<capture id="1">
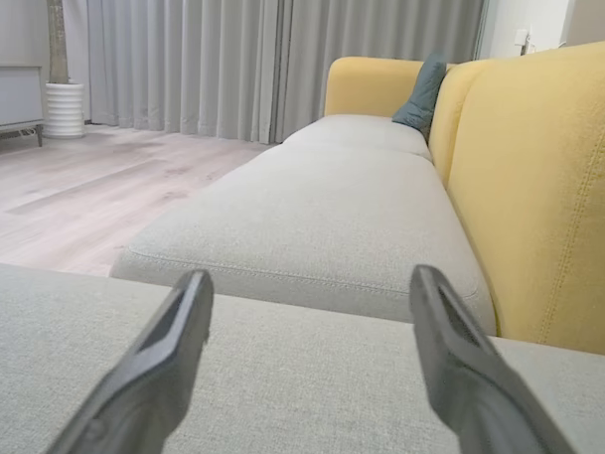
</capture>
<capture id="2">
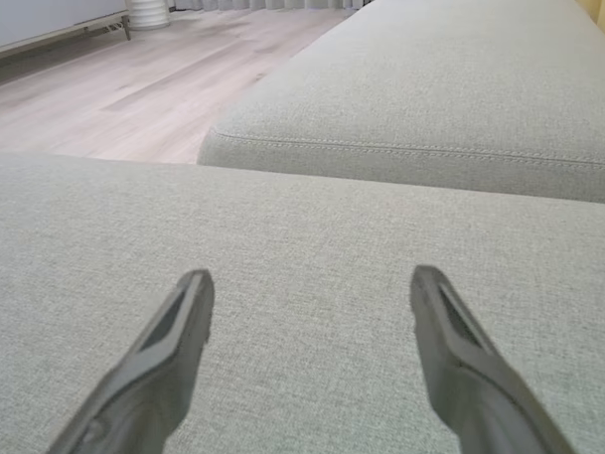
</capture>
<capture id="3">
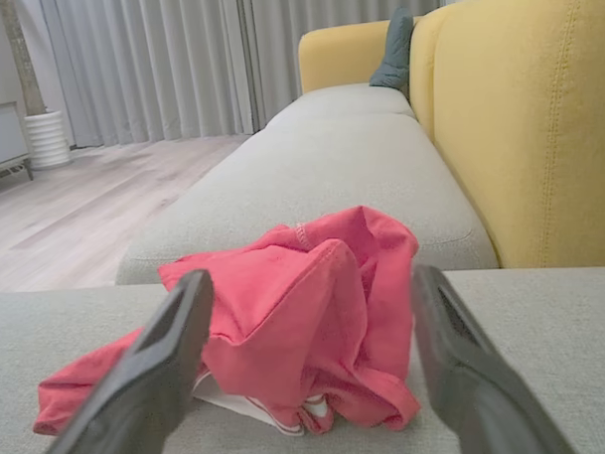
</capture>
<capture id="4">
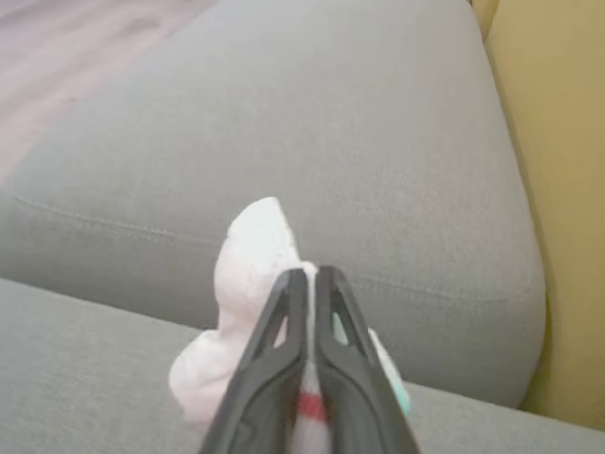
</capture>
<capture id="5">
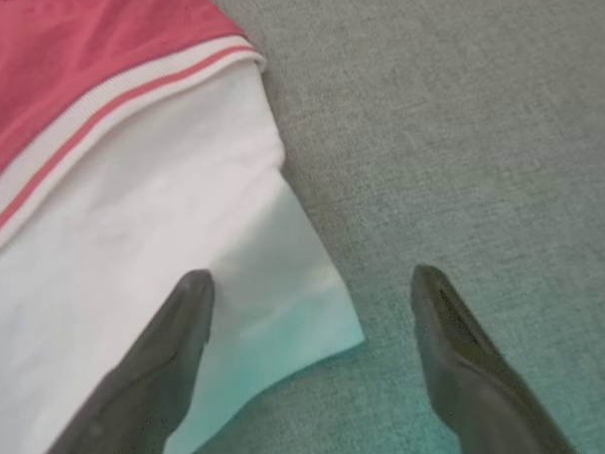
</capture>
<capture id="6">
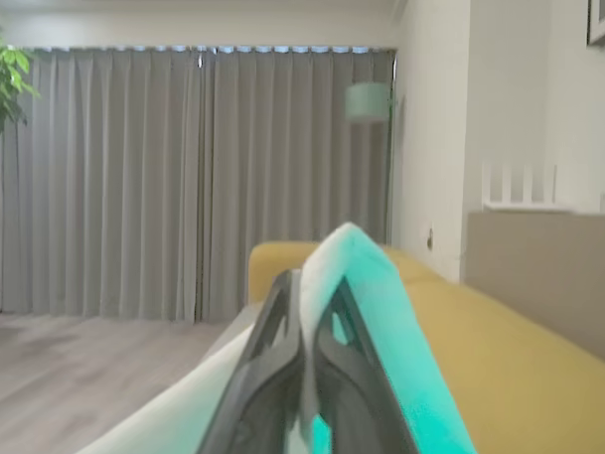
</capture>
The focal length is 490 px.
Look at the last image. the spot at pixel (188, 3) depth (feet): 12.0
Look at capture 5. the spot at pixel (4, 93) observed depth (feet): 0.5
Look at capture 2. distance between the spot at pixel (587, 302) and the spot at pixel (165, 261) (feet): 0.7
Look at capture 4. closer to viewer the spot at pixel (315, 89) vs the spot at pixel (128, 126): spot at pixel (128, 126)
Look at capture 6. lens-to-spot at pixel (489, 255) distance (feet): 4.7
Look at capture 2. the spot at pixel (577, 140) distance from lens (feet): 1.6
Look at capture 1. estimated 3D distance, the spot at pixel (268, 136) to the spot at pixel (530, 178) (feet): 10.8
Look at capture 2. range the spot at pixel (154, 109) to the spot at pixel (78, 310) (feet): 5.4
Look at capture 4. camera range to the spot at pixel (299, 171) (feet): 1.6
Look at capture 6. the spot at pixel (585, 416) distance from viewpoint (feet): 1.6
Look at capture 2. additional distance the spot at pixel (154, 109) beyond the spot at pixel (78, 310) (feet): 5.0
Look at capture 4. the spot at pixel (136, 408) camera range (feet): 0.9
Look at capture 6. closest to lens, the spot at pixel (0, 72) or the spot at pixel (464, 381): spot at pixel (464, 381)
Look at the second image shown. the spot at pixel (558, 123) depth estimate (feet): 1.6
